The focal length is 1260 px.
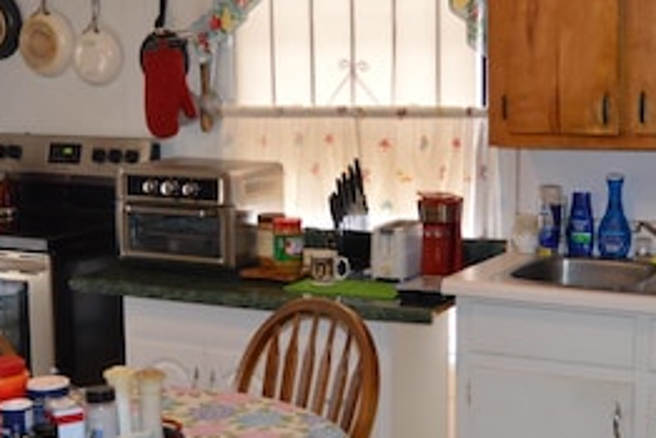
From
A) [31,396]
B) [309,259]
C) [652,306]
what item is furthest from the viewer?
[309,259]

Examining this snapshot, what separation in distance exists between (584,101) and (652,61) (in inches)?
8.5

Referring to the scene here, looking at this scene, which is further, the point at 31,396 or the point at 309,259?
the point at 309,259

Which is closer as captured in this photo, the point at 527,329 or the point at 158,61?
the point at 527,329

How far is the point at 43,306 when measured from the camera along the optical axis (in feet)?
13.6

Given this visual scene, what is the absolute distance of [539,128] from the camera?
3620mm

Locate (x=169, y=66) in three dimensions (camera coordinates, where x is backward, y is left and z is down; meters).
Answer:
(-4.36, 0.55, -0.53)

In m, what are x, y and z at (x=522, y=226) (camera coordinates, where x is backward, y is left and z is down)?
(-3.82, -0.59, 0.02)

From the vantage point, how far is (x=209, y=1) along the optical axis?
438 centimetres

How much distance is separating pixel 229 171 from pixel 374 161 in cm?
49

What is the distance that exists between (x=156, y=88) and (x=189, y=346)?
3.24ft

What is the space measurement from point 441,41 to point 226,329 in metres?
1.14

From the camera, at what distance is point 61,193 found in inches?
186

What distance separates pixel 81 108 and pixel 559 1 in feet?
6.53

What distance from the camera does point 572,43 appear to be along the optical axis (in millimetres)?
3520

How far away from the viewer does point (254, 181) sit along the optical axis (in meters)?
4.08

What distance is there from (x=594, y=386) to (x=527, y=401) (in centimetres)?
19

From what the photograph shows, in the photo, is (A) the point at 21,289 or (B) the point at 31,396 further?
(A) the point at 21,289

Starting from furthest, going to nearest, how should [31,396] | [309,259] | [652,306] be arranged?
[309,259] → [652,306] → [31,396]

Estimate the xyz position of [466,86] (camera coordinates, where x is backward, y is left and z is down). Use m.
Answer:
(-4.00, -0.44, -0.42)

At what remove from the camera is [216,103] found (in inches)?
175

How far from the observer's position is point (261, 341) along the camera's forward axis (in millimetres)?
3013

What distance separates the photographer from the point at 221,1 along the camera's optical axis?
4.30m
